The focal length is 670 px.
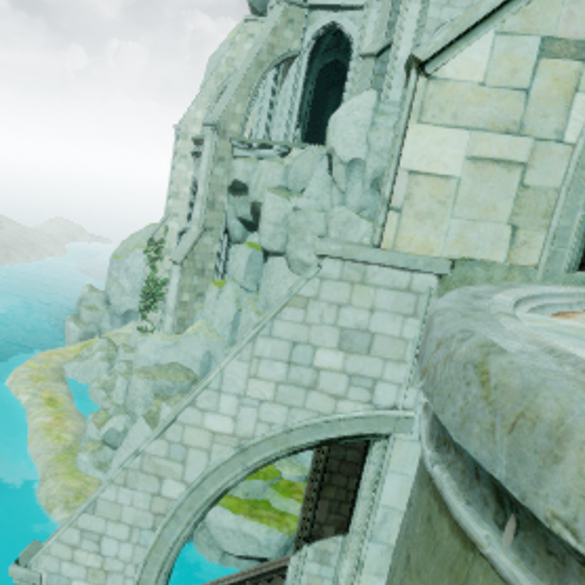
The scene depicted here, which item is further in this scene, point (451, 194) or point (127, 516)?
point (127, 516)

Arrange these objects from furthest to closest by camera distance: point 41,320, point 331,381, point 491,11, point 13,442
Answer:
point 41,320, point 13,442, point 331,381, point 491,11

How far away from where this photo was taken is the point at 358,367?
30.2 ft

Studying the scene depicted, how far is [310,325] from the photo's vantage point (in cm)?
918

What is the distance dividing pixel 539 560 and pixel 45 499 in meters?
26.2

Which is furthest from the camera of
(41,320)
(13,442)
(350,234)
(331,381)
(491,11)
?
(41,320)

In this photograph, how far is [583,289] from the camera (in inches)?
173

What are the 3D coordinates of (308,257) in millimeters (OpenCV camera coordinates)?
(372, -1289, 28298)

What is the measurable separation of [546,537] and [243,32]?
1527 inches

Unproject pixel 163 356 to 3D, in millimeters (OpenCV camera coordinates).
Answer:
(-6296, 3129, 31488)

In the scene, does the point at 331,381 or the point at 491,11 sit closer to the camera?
the point at 491,11

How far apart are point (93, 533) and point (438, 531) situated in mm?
8747

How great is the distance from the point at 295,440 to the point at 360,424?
2.95 feet

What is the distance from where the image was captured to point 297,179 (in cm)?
2950

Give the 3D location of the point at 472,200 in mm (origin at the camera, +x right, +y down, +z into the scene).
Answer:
(2028, -1044, 8886)

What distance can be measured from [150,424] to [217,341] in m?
6.99

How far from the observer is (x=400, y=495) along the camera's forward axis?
9.43 meters

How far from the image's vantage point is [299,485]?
2473 cm

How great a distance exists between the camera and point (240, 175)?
3109cm

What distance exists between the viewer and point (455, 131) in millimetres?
8792

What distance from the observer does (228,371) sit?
9.32 m

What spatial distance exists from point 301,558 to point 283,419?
18.9 feet

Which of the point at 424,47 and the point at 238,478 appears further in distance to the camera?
the point at 238,478
